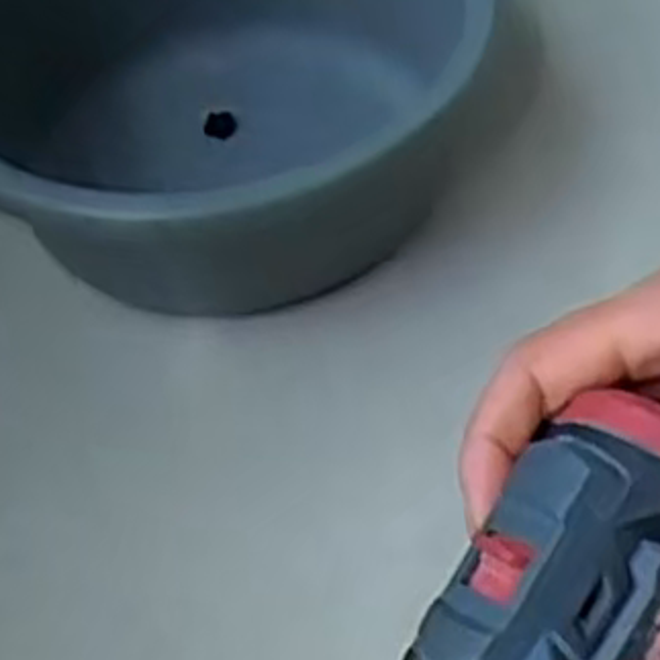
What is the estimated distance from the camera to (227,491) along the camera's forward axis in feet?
2.055

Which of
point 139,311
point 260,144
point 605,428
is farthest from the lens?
point 260,144

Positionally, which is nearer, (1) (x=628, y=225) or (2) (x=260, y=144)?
(1) (x=628, y=225)

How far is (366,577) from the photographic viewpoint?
589 mm

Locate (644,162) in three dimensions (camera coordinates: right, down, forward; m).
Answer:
(0.170, -0.090, 0.740)

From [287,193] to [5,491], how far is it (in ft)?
0.637

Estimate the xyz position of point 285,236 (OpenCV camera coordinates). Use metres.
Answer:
(-0.019, -0.040, 0.608)

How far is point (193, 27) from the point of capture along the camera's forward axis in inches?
30.67

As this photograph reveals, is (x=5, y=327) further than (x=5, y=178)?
Yes

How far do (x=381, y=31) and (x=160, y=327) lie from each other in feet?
0.761

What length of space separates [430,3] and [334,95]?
2.94 inches

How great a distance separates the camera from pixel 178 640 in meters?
0.582

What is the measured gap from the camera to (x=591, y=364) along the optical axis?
0.968 feet

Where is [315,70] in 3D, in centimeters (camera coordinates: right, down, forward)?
(-0.7, -14.6, 80.1)

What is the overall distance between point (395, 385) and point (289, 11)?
9.75 inches

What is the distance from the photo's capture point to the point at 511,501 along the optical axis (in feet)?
0.920

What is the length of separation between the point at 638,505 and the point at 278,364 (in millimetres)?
406

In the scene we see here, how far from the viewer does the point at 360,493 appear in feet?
2.027

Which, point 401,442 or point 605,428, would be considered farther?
point 401,442

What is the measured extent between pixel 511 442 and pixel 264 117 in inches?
21.00

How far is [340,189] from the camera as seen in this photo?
0.595 metres

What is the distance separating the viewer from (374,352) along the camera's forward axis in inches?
25.86

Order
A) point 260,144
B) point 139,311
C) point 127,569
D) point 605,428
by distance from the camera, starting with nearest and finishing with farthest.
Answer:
point 605,428, point 127,569, point 139,311, point 260,144
